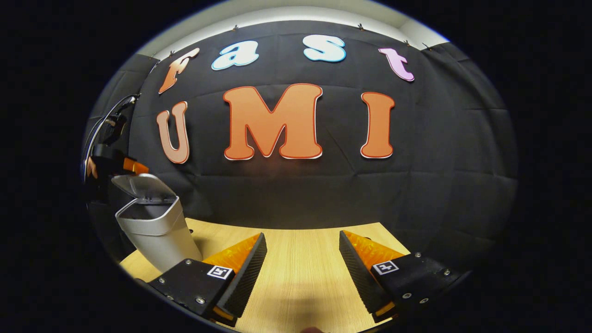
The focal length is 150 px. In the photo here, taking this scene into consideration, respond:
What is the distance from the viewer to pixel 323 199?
1.905 feet

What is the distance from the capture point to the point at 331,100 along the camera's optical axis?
0.465 meters

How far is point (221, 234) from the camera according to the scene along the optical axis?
568mm

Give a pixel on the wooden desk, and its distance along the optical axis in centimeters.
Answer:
(300, 268), 39.1 centimeters

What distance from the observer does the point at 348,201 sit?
58.5 cm

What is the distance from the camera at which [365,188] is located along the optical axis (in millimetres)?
563

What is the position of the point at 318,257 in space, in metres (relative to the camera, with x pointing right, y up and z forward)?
(0.085, -0.360, 0.445)

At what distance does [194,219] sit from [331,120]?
893mm

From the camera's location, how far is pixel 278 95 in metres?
0.462

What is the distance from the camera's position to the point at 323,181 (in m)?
0.552

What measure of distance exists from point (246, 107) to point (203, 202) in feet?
1.714

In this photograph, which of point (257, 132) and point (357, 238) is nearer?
point (357, 238)

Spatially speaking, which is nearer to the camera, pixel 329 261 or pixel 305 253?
pixel 329 261

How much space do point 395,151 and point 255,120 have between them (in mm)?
572

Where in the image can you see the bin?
(157, 228)

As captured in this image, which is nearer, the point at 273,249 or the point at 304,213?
the point at 273,249

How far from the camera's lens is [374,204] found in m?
0.591

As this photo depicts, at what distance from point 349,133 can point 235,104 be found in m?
0.440

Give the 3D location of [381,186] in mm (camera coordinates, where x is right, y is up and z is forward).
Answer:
(372, -80, 561)
